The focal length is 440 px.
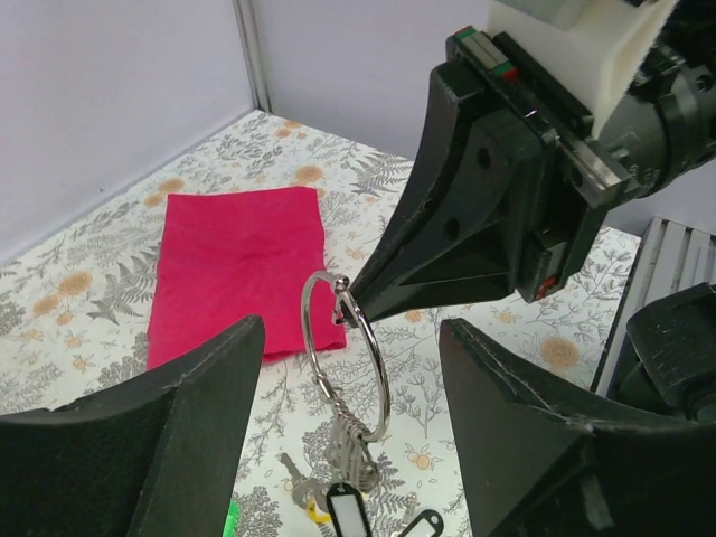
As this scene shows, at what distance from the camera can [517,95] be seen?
13.0 cm

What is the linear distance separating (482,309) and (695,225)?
340 millimetres

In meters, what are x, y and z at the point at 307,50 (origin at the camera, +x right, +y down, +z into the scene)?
(-0.094, -0.391, 0.755)

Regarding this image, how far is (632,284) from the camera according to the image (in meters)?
0.53

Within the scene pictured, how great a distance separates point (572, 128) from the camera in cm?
12.7

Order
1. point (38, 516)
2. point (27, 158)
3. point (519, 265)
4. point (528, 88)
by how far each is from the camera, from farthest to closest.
1. point (27, 158)
2. point (519, 265)
3. point (528, 88)
4. point (38, 516)

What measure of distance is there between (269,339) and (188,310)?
10.4 cm

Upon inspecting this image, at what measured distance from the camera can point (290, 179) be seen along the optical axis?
69.2cm

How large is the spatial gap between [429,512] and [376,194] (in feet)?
1.44

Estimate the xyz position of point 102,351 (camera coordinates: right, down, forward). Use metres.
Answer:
(-0.290, 0.087, 0.484)

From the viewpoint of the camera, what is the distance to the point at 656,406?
0.37 metres

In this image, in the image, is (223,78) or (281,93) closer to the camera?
(223,78)

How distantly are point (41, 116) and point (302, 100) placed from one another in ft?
1.39

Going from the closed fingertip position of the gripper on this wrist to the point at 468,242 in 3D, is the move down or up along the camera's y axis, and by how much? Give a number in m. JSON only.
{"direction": "up", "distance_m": 0.032}

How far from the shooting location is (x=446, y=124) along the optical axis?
14.8cm

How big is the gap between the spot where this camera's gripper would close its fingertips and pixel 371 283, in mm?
52

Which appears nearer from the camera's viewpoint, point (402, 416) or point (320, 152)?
point (402, 416)

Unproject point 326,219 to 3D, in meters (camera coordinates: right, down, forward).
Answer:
(-0.050, -0.078, 0.623)

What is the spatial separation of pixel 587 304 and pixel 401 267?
0.41 meters

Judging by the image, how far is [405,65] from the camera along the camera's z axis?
0.67m

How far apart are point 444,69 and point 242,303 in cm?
39.8

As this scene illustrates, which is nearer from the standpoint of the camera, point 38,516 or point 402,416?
point 38,516

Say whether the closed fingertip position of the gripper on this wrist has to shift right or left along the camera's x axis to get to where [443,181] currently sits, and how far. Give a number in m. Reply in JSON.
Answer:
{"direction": "right", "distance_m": 0.035}

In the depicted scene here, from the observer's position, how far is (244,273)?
52.8 centimetres

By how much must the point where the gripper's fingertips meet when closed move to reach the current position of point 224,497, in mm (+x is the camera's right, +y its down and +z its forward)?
(-30, 36, -43)

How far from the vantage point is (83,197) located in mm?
664

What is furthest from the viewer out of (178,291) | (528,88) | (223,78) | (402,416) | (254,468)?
(223,78)
